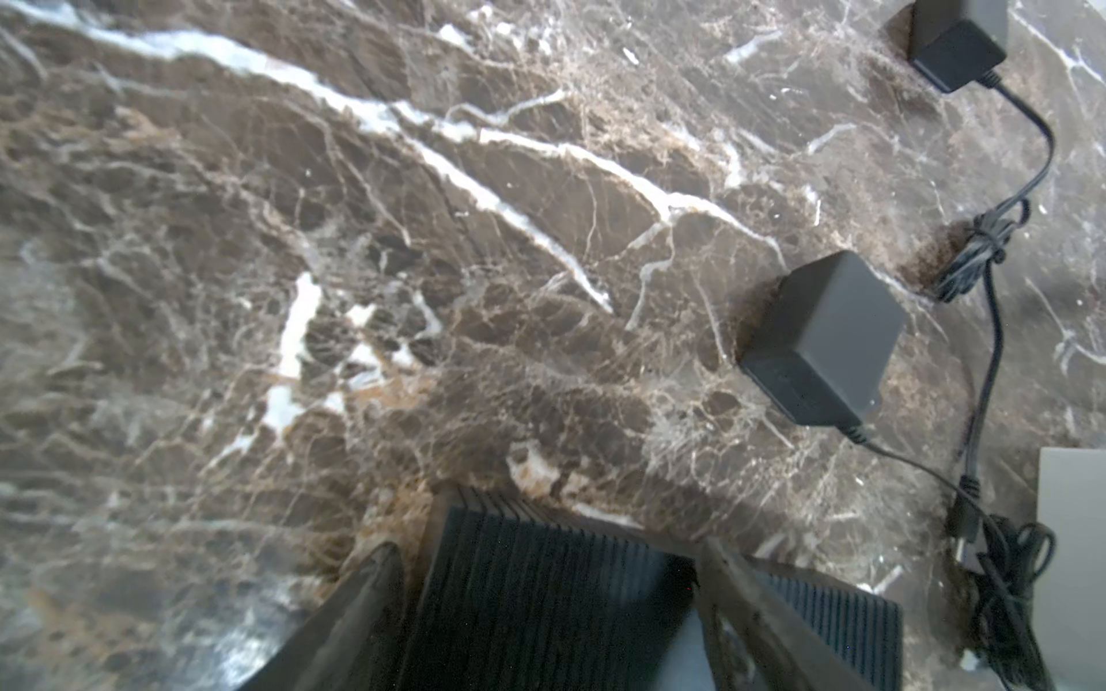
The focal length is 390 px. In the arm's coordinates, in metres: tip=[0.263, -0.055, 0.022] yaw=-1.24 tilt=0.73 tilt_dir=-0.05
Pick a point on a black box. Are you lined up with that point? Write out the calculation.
Black box: at (815, 358)
Spot straight below the gripper: (544, 569)
Error right in the image: about 0.088 m
Error up in the image: about 0.051 m
Image right, in the arm's axes = (cos(yaw), sin(yaw)) = (cos(-1.24), sin(-1.24)) = (0.325, -0.946)
Image up, in the arm's axes = (-sin(yaw), cos(yaw)) = (0.946, 0.325)
Move = error right * image right + error up * image up = 0.088 * (0.325, -0.946) + 0.051 * (0.946, 0.325) = (0.077, -0.067) m
Target = tip + move = (0.263, -0.055) + (0.077, -0.067) = (0.340, -0.122) m
Distance to move = sqrt(0.077^2 + (-0.067)^2) = 0.102 m
Lined up (within 0.02 m)? 0.102 >= 0.02, so no
